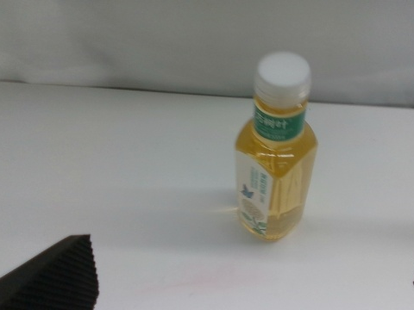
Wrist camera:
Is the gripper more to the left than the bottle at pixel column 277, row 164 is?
yes

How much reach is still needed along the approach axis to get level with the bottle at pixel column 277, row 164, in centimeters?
18.4 cm

